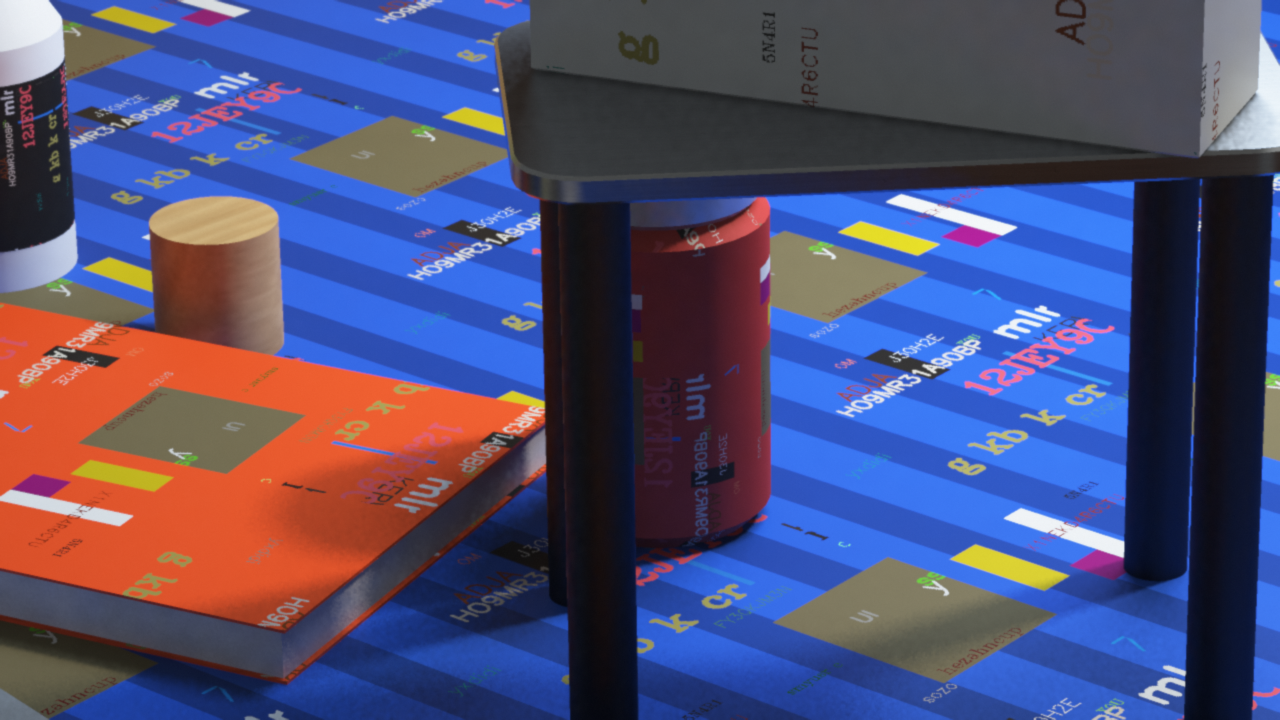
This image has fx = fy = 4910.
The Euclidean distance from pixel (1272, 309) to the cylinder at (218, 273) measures 1.2 feet.
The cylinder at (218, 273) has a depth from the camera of 5.3 feet.
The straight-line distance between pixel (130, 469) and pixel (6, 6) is 0.7 feet.
